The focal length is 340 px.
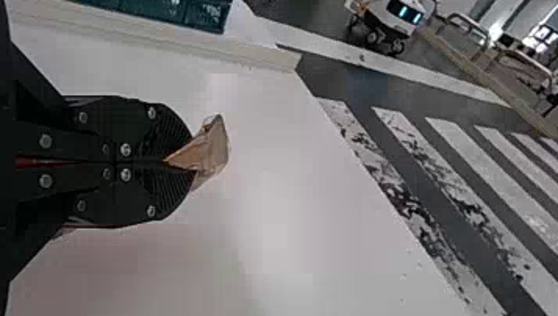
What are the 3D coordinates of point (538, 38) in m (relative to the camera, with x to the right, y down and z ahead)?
(9.052, -4.180, 11.242)

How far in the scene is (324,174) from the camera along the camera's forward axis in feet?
1.682

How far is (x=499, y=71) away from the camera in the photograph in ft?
22.677

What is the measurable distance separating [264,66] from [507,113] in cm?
556.8

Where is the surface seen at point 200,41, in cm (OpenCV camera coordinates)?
(-14.2, -21.4, 63.3)

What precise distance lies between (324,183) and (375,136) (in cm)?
208.8

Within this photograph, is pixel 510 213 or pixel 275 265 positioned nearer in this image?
pixel 275 265

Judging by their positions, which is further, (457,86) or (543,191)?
(457,86)

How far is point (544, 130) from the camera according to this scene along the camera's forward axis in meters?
5.067

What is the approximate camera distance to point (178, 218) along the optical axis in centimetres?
35.6

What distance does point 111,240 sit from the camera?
12.26 inches

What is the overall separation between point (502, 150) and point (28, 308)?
4.171 meters

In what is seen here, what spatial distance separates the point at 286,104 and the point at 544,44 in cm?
1452.2

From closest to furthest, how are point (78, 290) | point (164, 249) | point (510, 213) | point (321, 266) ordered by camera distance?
point (78, 290) → point (164, 249) → point (321, 266) → point (510, 213)

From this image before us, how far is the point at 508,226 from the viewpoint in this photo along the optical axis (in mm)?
2291

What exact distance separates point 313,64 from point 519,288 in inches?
88.82

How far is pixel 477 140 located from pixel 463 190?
1.312 m

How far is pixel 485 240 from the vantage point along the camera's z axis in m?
2.029

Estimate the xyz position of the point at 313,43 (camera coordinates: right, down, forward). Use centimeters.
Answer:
(36.2, -119.7, 352.4)

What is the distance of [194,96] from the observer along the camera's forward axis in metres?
0.534

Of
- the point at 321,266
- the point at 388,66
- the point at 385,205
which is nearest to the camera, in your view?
the point at 321,266

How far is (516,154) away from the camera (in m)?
3.634

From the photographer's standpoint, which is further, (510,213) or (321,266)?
(510,213)
